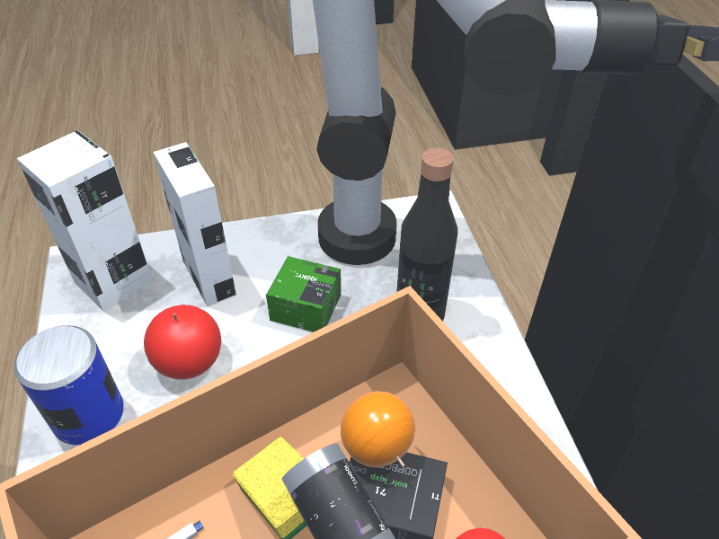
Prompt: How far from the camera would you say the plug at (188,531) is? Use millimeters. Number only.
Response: 598

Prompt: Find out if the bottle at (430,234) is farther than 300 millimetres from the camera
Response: yes

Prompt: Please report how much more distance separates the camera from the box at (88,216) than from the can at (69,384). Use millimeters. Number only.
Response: 106

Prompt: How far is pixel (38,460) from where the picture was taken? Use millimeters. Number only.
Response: 657

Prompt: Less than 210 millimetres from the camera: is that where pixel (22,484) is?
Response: no

